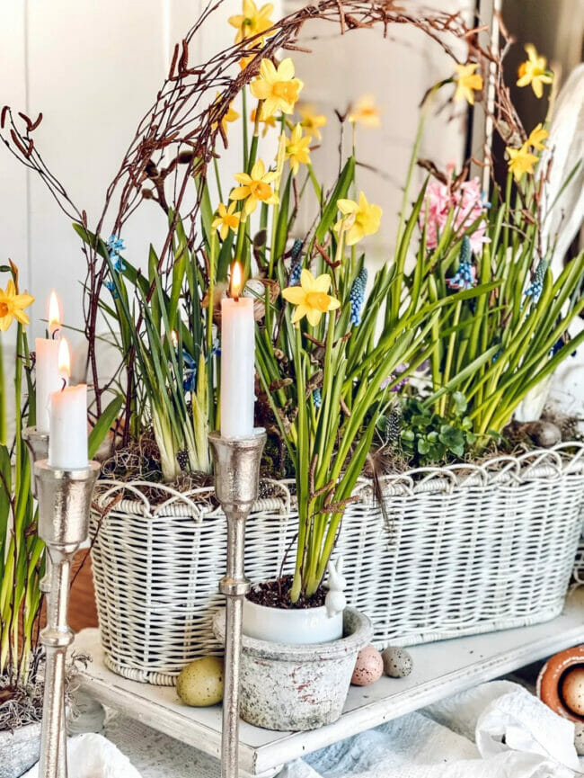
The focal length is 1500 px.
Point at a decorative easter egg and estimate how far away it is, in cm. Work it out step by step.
Position in the image: (201, 683)
Opposite edges: (187, 704), (217, 657)
Size in the image = √((217 - 187)² + (704 - 657)²) = 56 px
Actual size ≈ 4.7 cm
Distance from the camera = focal length · actual size / size in the image = 1500 · 4.7 / 56 = 125.9 cm
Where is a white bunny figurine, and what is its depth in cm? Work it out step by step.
Position in the image: (335, 589)
Opposite edges: (334, 615), (339, 557)
Size in the image = √((339 - 334)² + (615 - 557)²) = 58 px
Actual size ≈ 4.7 cm
Distance from the camera = focal length · actual size / size in the image = 1500 · 4.7 / 58 = 121.6 cm
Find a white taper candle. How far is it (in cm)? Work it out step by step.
Position in the image: (237, 362)
Opposite edges: (237, 263), (237, 437)
Size in the image = 437 - 263 = 174 px
Actual size ≈ 11.4 cm
Distance from the camera = focal length · actual size / size in the image = 1500 · 11.4 / 174 = 98.3 cm
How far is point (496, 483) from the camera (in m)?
1.395
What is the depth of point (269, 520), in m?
1.275
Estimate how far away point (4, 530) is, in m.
1.177
